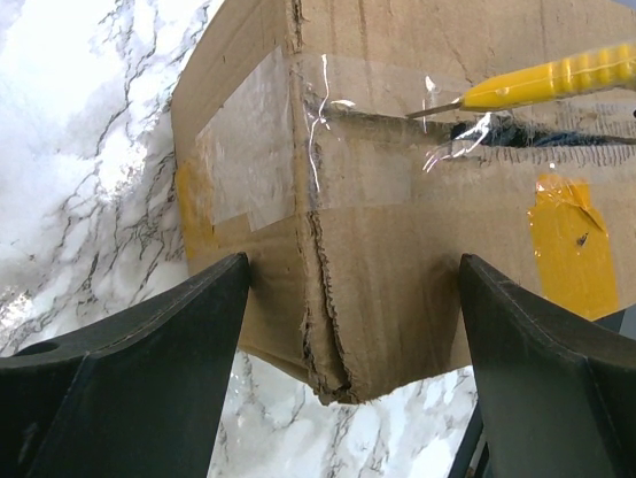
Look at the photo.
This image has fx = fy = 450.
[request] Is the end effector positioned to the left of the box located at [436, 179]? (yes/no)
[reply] yes
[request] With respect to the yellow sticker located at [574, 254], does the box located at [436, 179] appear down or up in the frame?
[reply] up
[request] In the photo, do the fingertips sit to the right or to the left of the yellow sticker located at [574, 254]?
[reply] left
